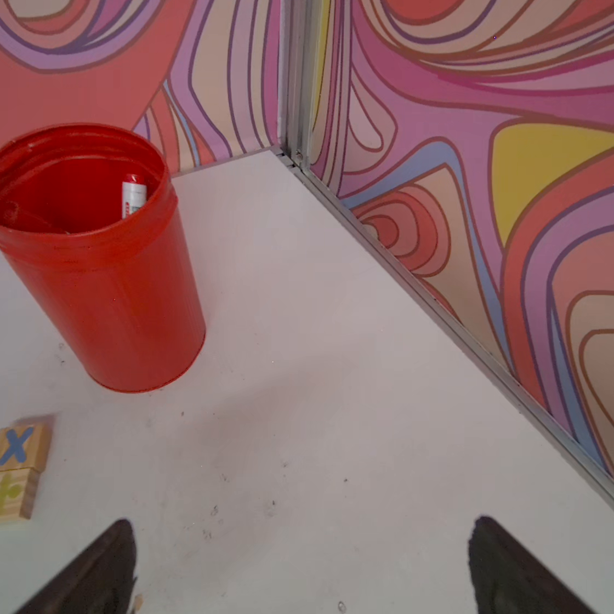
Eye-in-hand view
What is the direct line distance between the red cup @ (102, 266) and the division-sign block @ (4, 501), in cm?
Around 17.0 cm.

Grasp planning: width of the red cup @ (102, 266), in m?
About 0.099 m.

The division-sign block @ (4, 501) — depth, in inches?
9.6 in.

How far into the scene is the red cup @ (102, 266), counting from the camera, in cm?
19.9 cm.

